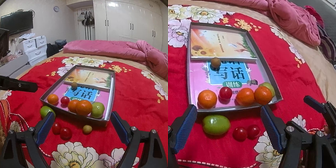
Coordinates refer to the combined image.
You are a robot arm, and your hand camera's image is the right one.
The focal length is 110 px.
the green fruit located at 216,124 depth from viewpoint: 18.0 centimetres.
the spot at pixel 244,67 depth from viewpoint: 32.2 centimetres.
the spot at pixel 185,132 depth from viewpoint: 7.6 centimetres.
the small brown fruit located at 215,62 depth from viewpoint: 25.6 centimetres.
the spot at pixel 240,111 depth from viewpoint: 24.8 centimetres.
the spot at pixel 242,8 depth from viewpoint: 63.0 centimetres.
